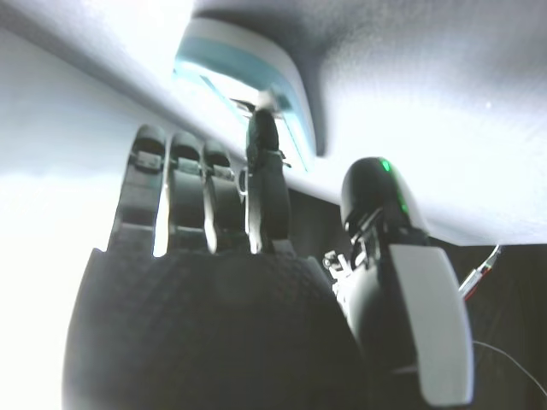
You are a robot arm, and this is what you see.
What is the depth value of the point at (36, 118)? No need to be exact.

0.34 m.

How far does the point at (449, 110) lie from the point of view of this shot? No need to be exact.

0.14 m.

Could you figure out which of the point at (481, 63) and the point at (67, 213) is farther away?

The point at (67, 213).

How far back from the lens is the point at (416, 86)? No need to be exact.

0.13 m.

